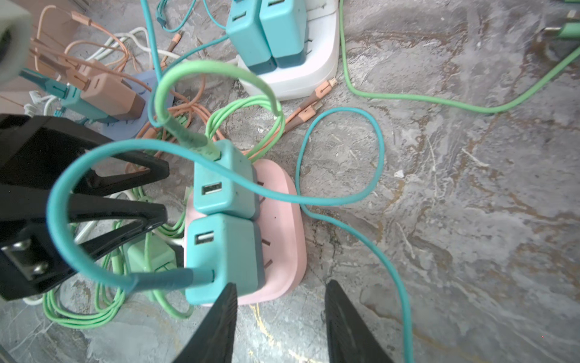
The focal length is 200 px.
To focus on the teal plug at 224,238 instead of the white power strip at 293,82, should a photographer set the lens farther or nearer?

Nearer.

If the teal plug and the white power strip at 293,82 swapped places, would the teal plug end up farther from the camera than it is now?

Yes.

